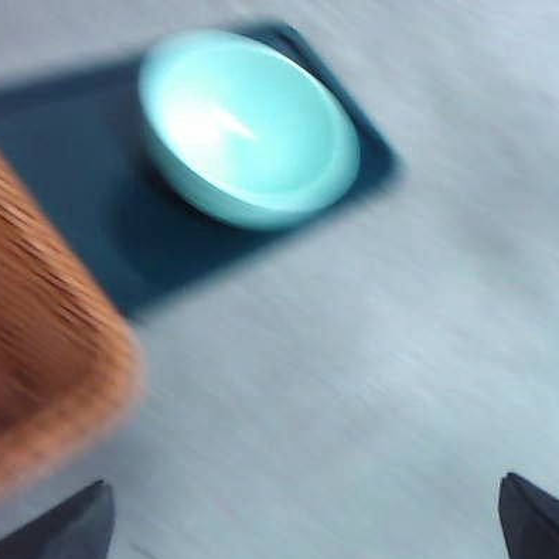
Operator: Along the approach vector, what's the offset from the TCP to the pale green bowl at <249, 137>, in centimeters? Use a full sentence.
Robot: The forward distance from the fingertips along the gripper's pointing direction to the pale green bowl at <249, 137> is 34.6 cm.
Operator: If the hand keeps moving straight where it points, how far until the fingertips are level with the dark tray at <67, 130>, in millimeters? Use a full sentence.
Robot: The fingertips would draw level with the dark tray at <67, 130> after a forward move of 295 mm.
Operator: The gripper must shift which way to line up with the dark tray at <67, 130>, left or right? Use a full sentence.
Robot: With respect to the fingers, the dark tray at <67, 130> is located on the left.
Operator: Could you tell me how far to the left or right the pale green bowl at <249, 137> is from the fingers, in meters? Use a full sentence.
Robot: To line the gripper up with the pale green bowl at <249, 137>, it needs to move 0.041 m to the left.
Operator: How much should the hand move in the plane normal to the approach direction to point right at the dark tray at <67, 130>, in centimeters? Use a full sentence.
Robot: To line the gripper up with the dark tray at <67, 130> in its own frame, it should move 14.4 cm to the left and 5.4 cm up.
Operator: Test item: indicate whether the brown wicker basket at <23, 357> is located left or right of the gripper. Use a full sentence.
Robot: From the hand's current position, the brown wicker basket at <23, 357> is to the left.
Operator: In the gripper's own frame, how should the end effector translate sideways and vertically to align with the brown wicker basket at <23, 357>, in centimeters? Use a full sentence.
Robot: To center the brown wicker basket at <23, 357> on the tool axis, the gripper moves 13.4 cm to the left and 4.2 cm down.
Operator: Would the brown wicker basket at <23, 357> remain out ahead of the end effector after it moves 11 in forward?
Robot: no
